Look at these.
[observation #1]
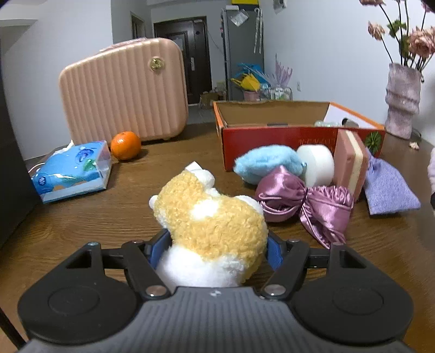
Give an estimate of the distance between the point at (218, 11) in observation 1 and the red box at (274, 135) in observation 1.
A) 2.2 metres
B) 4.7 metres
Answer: B
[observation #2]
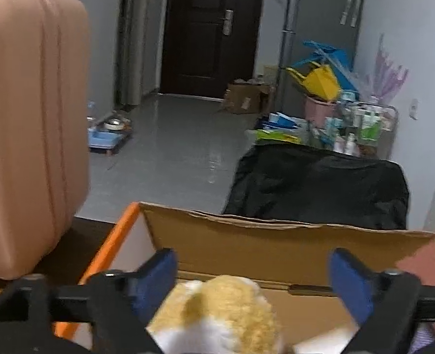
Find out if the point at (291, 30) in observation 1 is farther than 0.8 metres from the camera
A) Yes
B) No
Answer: A
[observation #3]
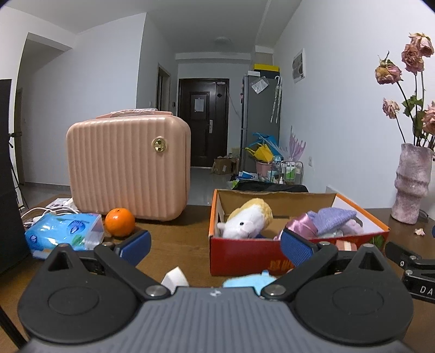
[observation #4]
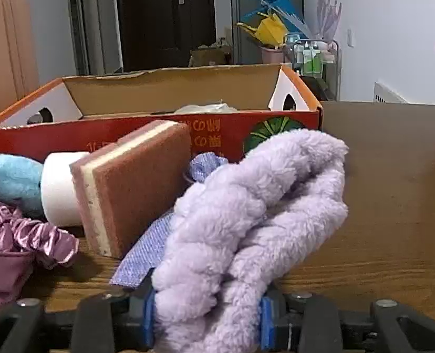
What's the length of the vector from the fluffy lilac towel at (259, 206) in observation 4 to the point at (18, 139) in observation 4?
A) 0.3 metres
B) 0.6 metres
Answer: A
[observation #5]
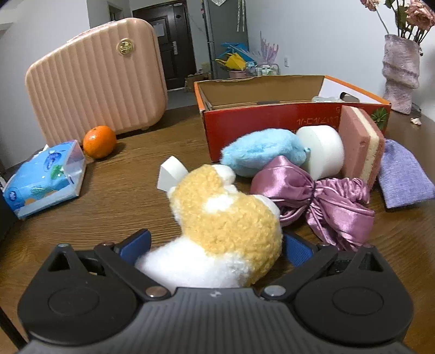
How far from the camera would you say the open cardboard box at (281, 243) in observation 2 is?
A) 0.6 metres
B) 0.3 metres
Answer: B
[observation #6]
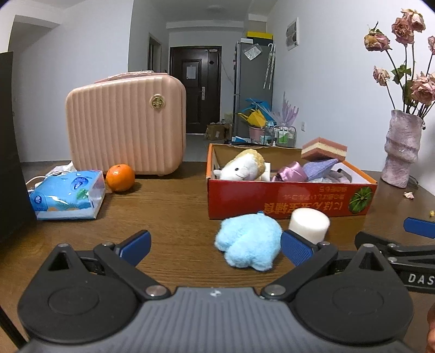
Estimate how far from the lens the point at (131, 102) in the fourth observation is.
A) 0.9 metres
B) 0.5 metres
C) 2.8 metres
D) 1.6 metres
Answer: B
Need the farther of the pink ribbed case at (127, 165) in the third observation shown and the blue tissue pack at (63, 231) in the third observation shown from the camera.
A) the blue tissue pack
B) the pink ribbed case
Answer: B
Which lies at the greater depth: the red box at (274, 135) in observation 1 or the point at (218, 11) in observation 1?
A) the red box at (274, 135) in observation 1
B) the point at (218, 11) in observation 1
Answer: B
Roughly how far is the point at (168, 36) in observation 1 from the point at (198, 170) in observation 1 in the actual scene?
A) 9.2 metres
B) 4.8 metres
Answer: B
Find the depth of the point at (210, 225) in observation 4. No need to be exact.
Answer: 0.1 metres.
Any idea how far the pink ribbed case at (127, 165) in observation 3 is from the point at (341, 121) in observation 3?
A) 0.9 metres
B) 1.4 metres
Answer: B
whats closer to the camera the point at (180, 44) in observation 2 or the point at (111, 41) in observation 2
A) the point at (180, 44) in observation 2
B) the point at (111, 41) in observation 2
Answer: B
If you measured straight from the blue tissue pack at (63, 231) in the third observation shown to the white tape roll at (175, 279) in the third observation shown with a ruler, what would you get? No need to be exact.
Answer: 0.2 metres.
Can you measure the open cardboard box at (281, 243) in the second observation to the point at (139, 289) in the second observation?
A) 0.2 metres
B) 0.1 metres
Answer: A
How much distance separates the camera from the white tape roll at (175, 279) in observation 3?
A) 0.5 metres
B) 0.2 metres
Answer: B
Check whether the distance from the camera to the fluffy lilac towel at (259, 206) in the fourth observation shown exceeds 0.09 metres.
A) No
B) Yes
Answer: B
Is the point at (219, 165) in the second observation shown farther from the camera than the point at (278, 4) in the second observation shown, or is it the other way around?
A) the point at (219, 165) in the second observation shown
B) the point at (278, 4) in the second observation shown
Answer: B
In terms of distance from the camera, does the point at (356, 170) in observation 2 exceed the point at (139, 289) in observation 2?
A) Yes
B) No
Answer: A
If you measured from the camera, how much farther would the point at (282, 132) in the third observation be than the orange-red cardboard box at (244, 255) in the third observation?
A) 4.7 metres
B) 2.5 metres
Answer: B
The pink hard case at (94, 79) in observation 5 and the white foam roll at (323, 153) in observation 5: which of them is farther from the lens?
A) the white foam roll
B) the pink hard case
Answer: B
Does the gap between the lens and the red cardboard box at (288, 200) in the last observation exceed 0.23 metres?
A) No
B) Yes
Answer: B
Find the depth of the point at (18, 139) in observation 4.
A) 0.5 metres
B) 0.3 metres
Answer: B
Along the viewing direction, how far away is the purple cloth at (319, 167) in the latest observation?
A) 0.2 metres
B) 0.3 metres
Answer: B
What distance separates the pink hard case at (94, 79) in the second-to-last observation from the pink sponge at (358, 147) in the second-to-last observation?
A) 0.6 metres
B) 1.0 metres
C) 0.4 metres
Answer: C
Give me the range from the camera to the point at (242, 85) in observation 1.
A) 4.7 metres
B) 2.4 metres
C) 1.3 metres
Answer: B
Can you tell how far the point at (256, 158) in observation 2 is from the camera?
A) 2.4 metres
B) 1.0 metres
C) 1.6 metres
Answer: B
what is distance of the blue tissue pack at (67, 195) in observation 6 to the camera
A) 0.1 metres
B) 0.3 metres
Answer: B
